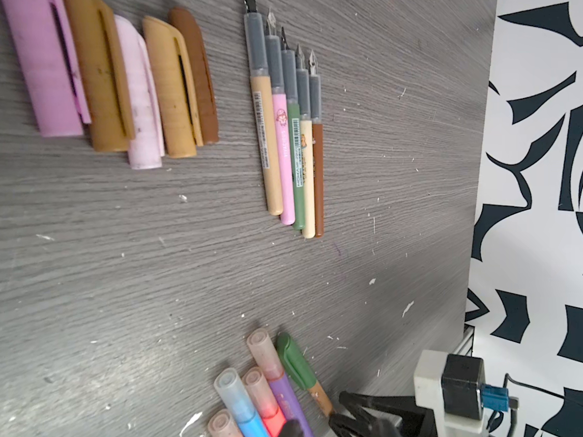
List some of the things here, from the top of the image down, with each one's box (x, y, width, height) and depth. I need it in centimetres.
brown pen cap: [168, 7, 51, 136]; 16.2 cm
pink pen: [265, 11, 30, 214]; 21.8 cm
pink pen cap: [114, 15, 51, 154]; 15.6 cm
green pen: [280, 27, 26, 203]; 21.9 cm
beige pen: [296, 45, 19, 194]; 23.2 cm
green pen: [276, 333, 57, 84]; 26.0 cm

